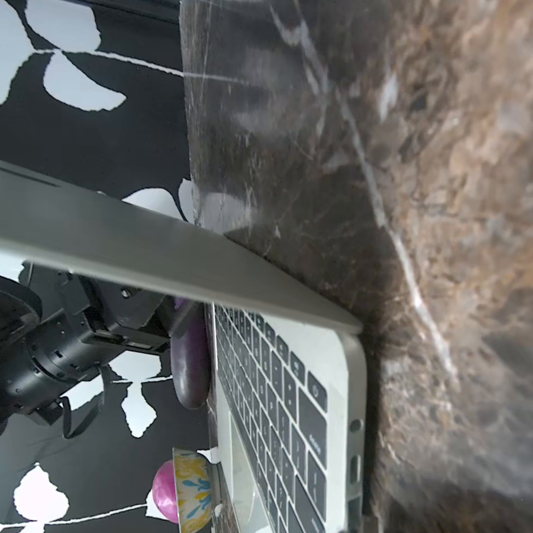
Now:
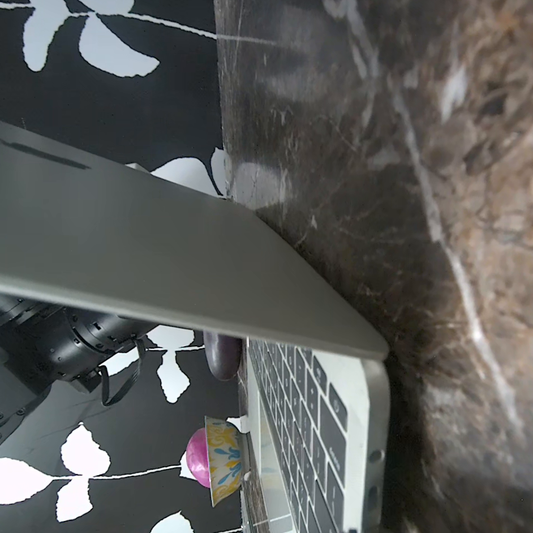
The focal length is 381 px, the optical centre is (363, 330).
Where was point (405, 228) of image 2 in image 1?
[356, 220]
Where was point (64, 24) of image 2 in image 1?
[29, 60]
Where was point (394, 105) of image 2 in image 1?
[342, 114]
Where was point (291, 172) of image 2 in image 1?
[256, 189]
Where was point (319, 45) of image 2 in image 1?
[277, 71]
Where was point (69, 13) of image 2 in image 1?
[34, 50]
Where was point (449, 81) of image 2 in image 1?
[385, 87]
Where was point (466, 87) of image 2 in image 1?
[397, 91]
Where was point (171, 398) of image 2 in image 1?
[136, 433]
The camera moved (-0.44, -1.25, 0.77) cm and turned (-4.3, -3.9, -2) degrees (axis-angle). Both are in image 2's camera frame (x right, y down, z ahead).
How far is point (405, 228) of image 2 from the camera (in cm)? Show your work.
Match in image 1: (356, 220)
Lens distortion: small, but non-square pixels can throw off triangulation
Estimated depth ≈ 9.7 cm
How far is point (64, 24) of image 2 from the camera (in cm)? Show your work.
Match in image 1: (29, 60)
Lens distortion: small, but non-square pixels can throw off triangulation
Estimated depth ≈ 48.4 cm
